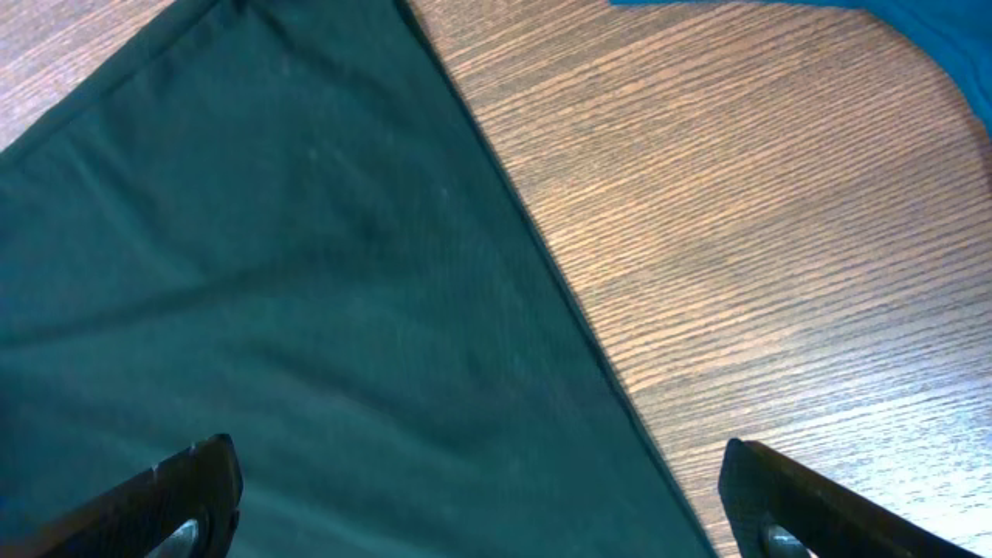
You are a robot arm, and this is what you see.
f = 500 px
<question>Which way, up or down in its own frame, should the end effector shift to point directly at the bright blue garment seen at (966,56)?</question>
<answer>Up</answer>
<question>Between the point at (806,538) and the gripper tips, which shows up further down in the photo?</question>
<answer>The point at (806,538)</answer>
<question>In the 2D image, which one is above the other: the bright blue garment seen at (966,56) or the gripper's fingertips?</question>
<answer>The bright blue garment seen at (966,56)</answer>
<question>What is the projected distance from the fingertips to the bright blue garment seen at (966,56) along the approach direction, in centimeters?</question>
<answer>Approximately 12.7cm</answer>
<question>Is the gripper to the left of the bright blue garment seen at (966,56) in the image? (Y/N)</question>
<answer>Y</answer>
